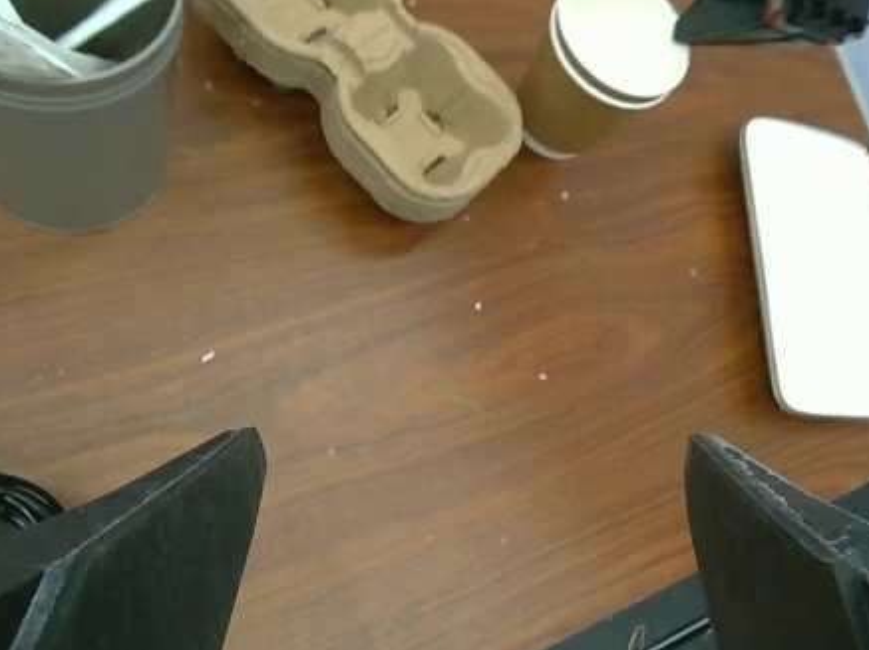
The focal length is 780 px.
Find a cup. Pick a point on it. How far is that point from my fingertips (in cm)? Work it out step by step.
Where the fingertips would meet: pixel (470, 450), depth ≈ 14.8 cm
Cup: pixel (609, 58), depth ≈ 45.8 cm
Forward = object depth − fingertip depth = 45.8 − 14.8 = 31.0 cm
Right of the fingertips ≈ 6.5 cm
Down from the fingertips ≈ -18.1 cm
Total distance = √(forward² + right² + down²) = √(31.0² + 6.5² + (-18.1)²) = 36.5 cm
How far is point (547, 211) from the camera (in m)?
0.566
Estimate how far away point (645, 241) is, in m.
0.597
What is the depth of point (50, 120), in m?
0.314
